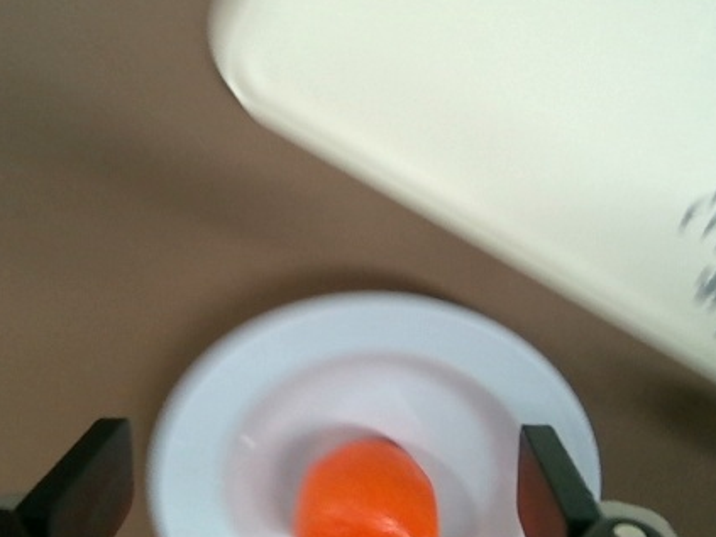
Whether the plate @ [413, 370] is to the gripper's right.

yep

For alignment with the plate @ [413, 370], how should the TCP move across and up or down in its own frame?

right 3.3 cm / down 3.1 cm

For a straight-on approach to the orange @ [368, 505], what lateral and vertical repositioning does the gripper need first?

right 1.0 cm / down 8.5 cm

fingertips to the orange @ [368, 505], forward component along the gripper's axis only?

13.1 cm

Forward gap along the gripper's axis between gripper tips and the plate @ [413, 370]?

16.1 cm

